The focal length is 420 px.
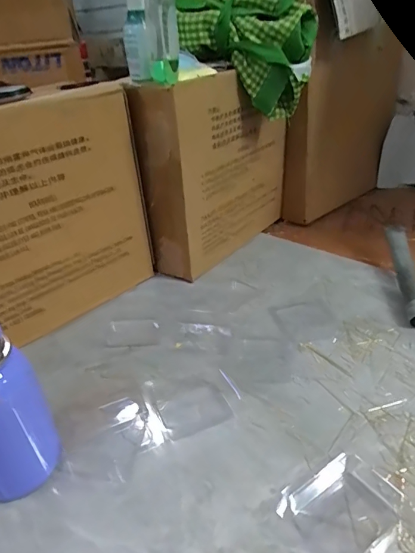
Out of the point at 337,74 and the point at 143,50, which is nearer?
the point at 143,50

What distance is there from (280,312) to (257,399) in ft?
0.537

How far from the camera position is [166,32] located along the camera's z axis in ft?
1.658

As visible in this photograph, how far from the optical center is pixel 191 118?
0.535 meters

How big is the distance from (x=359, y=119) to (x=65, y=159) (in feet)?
1.765

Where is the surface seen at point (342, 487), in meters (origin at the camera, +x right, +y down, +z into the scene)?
(0.111, 0.174, 0.348)

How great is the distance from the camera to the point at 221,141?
597 millimetres

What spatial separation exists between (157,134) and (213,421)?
347 millimetres

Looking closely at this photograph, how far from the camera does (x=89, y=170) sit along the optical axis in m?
0.534

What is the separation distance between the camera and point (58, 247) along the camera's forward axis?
0.538 meters

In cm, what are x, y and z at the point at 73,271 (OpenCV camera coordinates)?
(-18.0, -0.7, 56.6)

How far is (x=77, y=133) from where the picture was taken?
51.9cm

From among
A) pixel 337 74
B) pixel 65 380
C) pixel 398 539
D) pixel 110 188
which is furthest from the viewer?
pixel 337 74

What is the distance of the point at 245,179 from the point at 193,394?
0.368m

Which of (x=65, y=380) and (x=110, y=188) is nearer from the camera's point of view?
(x=65, y=380)

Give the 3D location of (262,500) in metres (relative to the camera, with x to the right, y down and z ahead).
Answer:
(0.045, 0.185, 0.346)

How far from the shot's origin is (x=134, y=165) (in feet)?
1.874

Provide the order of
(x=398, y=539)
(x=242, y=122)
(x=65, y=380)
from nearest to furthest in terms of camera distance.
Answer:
1. (x=398, y=539)
2. (x=65, y=380)
3. (x=242, y=122)

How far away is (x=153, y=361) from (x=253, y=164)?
0.360 meters

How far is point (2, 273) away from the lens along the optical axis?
0.493 m

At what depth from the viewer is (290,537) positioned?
1.045 ft

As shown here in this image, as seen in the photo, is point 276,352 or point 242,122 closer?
point 276,352

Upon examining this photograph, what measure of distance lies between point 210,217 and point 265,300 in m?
0.150
